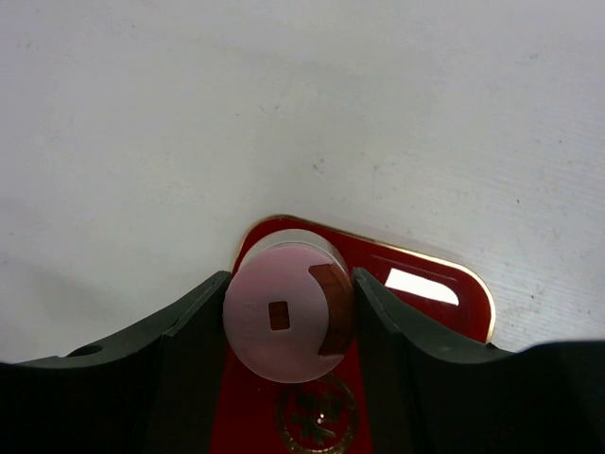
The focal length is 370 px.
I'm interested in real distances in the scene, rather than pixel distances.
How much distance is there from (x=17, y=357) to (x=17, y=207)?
0.121 meters

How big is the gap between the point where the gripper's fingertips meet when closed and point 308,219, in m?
0.125

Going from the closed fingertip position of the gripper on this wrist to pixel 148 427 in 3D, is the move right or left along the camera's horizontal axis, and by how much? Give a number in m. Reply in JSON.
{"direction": "left", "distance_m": 0.024}

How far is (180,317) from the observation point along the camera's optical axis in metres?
0.095

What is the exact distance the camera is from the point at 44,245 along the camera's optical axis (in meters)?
0.295

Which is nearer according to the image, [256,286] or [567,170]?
[256,286]

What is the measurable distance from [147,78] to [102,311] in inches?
7.71

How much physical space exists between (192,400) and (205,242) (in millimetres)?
194

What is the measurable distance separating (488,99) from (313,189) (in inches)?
5.73

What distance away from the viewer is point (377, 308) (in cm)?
10.0

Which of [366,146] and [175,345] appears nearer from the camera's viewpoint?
[175,345]

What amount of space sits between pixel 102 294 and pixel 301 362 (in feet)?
0.711

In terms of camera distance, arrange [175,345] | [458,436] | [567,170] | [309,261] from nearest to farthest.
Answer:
[458,436], [175,345], [309,261], [567,170]

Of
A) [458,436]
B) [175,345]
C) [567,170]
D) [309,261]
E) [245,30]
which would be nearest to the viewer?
[458,436]

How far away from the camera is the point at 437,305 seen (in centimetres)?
24.3

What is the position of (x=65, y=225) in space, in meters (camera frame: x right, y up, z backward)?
(-0.192, 0.004, -0.296)

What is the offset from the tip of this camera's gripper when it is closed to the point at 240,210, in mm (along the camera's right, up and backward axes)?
(-43, 34, -131)

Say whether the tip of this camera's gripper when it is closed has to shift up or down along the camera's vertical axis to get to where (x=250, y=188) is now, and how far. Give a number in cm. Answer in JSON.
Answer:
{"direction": "up", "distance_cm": 5.1}

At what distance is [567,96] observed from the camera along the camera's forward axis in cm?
26.6

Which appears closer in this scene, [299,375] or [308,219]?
[299,375]

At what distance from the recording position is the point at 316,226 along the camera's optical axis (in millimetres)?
264

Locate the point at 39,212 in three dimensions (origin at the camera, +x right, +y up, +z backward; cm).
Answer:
(-21.8, 1.5, -30.2)

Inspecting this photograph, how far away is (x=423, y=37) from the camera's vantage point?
0.290 m

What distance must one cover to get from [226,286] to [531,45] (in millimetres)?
294

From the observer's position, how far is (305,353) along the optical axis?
12.5 cm

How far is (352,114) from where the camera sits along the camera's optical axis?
0.284m

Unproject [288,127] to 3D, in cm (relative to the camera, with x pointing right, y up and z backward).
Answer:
(-1.2, 8.0, -28.9)
